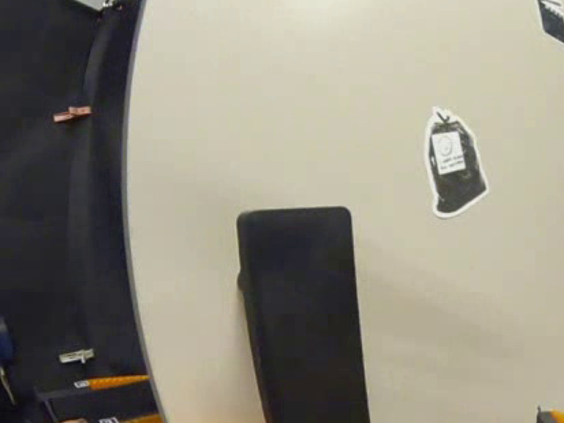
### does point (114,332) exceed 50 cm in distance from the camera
yes

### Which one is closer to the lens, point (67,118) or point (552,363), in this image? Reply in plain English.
In the depth comparison of point (67,118) and point (552,363), the closer one is point (552,363).

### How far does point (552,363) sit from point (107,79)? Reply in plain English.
The distance from point (107,79) to point (552,363) is 110.7 cm.

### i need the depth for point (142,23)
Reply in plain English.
The z-distance from the camera to point (142,23) is 11.3 cm.

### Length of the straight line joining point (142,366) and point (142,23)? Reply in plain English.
Going straight from point (142,366) to point (142,23) covers 96.8 cm.

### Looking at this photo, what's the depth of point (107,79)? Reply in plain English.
Point (107,79) lies at roughly 99.9 cm from the camera.

